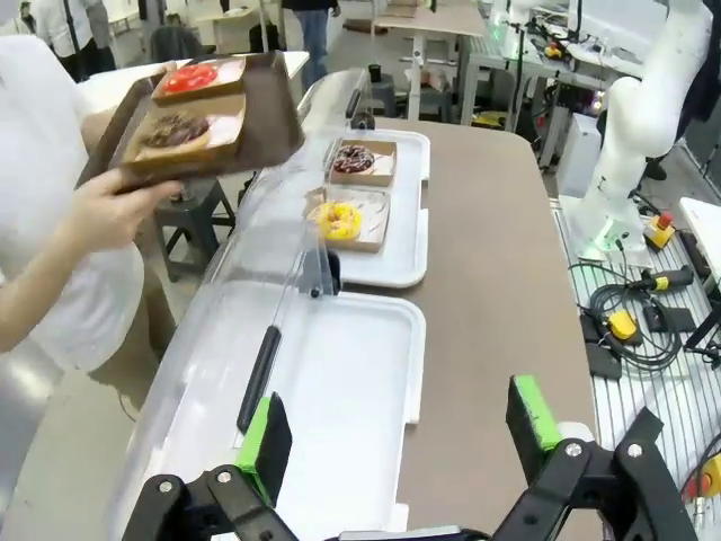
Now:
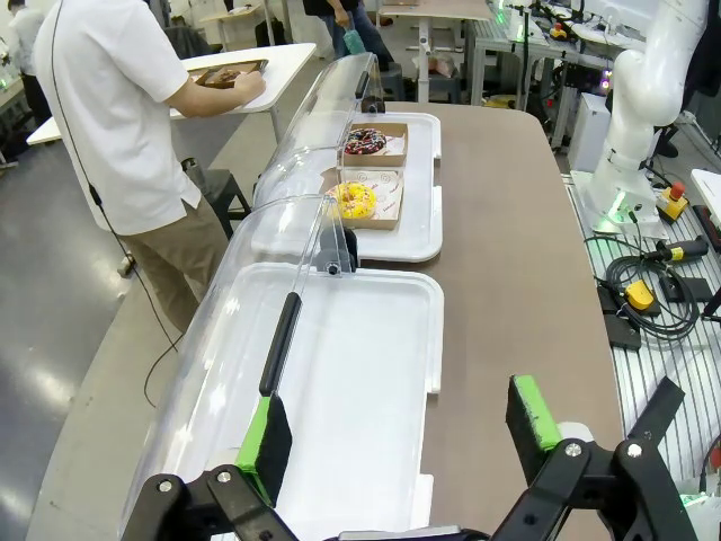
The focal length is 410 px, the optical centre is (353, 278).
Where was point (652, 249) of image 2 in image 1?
[638, 278]
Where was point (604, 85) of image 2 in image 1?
[596, 105]
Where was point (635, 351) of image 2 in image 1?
[616, 380]
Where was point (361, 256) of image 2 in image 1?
[344, 279]
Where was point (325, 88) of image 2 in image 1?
[314, 105]
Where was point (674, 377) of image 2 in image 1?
[653, 407]
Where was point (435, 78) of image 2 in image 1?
[426, 91]
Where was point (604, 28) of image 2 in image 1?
[599, 50]
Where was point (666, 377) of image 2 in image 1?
[645, 407]
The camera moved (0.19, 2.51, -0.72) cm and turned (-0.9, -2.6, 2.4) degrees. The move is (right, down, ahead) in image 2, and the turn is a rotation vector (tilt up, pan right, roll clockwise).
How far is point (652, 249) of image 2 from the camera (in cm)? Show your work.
Match in image 1: (638, 278)
Lens distortion: too large to triangulate
Depth by eye ≈ 78.7 cm
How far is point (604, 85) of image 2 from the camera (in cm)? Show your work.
Match in image 1: (596, 105)
Lens distortion: too large to triangulate
Depth by eye ≈ 184.2 cm
